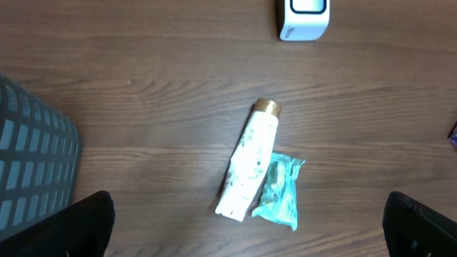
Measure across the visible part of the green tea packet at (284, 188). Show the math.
Real size ≈ 11.6 cm
Endpoints: (274, 222), (295, 158)
Apparent size = √((295 - 274)² + (222 - 158)²) = 67 px
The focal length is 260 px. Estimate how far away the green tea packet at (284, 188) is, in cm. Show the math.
Depth = focal length · real size / apparent size = 260 · 11.6 / 67 = 45.0 cm
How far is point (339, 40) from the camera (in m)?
0.551
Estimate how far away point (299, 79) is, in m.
0.518
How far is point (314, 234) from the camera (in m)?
0.462
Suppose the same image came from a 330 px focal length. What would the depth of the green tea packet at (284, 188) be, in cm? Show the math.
Depth = focal length · real size / apparent size = 330 · 11.6 / 67 = 57.1 cm
